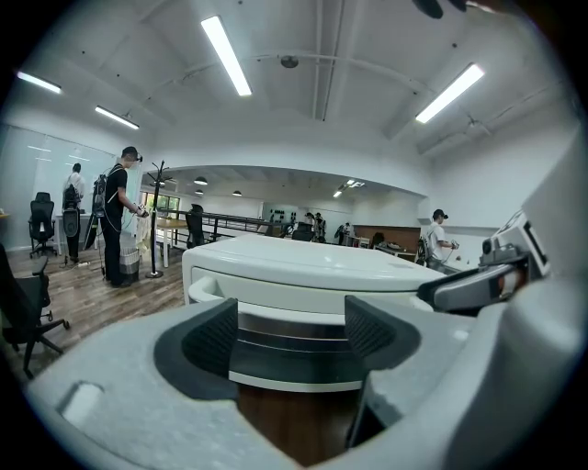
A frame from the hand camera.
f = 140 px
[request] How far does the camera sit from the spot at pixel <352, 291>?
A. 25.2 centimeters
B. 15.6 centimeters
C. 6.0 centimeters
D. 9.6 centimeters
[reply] B. 15.6 centimeters
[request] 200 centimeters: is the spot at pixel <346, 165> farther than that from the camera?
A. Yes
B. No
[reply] A. Yes
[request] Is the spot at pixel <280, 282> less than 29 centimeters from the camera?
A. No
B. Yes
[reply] B. Yes
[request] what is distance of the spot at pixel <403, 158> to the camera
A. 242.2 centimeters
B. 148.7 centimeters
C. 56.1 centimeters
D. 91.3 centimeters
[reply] A. 242.2 centimeters
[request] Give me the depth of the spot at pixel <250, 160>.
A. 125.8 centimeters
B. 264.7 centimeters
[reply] B. 264.7 centimeters
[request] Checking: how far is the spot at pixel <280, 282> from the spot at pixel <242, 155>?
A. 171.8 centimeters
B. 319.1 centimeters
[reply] B. 319.1 centimeters
